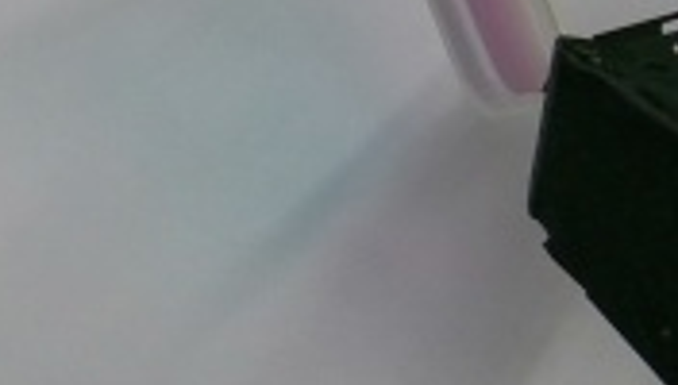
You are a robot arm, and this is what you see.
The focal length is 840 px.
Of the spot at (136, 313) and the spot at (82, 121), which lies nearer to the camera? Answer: The spot at (136, 313) is nearer.
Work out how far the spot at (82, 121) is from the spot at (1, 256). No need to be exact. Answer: Straight line: 7 centimeters.
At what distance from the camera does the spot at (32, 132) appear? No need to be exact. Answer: The camera is 31 centimeters from the spot at (32, 132).
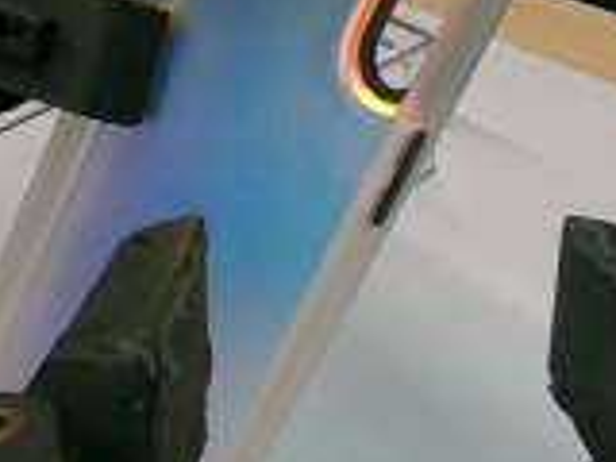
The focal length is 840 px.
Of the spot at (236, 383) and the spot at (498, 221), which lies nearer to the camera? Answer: The spot at (236, 383) is nearer.
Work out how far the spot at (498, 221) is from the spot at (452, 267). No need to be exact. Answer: Straight line: 4 centimeters.
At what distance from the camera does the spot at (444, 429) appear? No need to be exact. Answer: The camera is 30 centimeters from the spot at (444, 429).
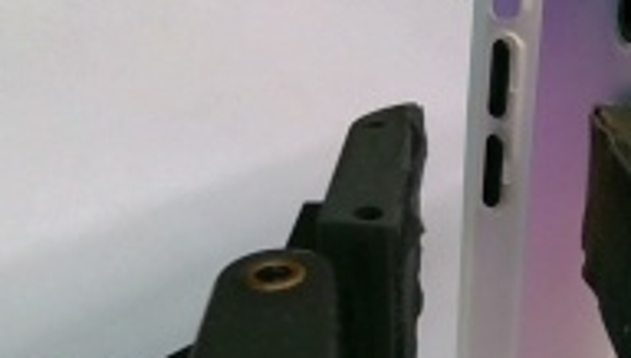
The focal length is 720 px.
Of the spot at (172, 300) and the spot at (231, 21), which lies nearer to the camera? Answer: The spot at (172, 300) is nearer.
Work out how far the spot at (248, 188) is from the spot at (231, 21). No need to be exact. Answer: Straight line: 12 centimeters.
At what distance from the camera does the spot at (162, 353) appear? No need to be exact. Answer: The camera is 26 centimeters from the spot at (162, 353).
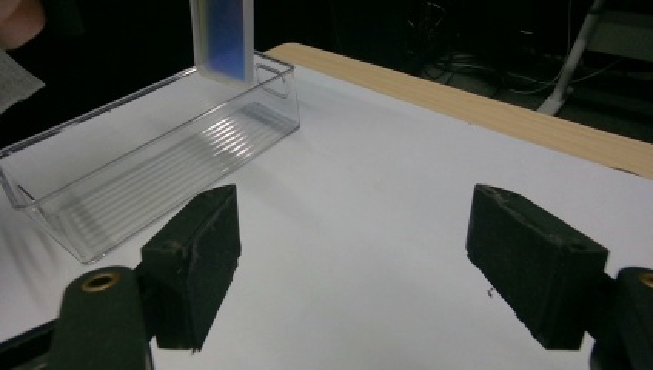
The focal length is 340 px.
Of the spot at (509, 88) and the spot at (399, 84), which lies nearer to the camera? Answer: The spot at (399, 84) is nearer.
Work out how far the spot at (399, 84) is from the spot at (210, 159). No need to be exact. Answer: Straight line: 29 centimeters.
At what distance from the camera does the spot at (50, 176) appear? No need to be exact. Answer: The camera is 34 centimeters from the spot at (50, 176).
